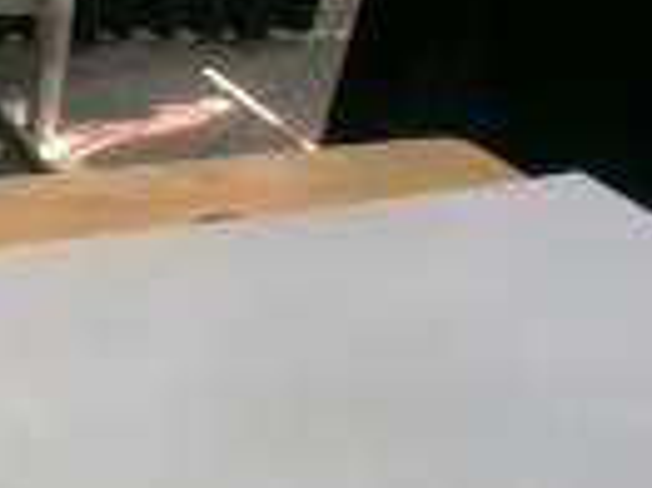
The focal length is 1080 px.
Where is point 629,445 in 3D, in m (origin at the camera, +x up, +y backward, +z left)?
(-0.082, -0.450, -0.120)

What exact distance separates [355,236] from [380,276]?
0.039m

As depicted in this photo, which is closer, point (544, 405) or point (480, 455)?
point (480, 455)

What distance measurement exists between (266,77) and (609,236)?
1971 mm

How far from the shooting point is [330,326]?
47.0cm

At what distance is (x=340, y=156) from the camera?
69.2 cm

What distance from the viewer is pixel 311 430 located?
0.402 m

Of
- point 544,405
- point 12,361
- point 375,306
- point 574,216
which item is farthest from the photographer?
point 574,216

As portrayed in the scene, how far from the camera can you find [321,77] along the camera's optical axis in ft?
8.620

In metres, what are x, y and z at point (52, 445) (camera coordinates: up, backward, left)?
(-0.068, -0.354, 0.093)

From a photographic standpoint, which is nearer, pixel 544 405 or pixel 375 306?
pixel 544 405

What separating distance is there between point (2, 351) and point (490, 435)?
19.1 centimetres

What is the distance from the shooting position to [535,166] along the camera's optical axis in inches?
61.75

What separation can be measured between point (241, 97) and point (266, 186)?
1803 millimetres

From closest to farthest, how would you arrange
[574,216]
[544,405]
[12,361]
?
1. [12,361]
2. [544,405]
3. [574,216]

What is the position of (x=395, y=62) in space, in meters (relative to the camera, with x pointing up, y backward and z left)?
(0.263, -1.657, -0.095)

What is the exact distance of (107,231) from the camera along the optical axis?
21.04 inches

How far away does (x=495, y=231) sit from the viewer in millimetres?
597

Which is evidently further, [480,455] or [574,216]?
[574,216]

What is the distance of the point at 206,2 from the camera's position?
2.580 metres

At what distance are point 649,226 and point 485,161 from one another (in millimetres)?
127

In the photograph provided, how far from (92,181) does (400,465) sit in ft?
0.859

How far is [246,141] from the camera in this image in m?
2.194
